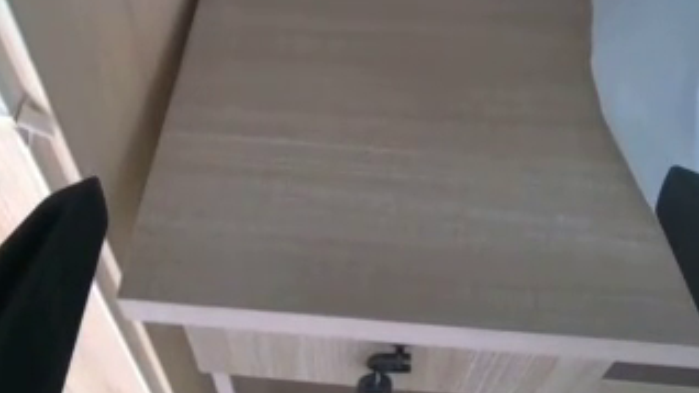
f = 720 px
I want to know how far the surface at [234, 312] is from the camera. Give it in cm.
The depth is 41.0 centimetres.
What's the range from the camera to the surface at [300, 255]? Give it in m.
Roughly 0.430 metres from the viewpoint.
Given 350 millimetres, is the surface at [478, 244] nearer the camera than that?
nope
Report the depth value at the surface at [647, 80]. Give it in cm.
The depth is 44.0 centimetres.
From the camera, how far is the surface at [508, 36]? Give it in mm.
Somewhere near 557 millimetres.
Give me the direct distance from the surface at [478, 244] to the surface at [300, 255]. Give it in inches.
Somewhere around 4.2 inches.
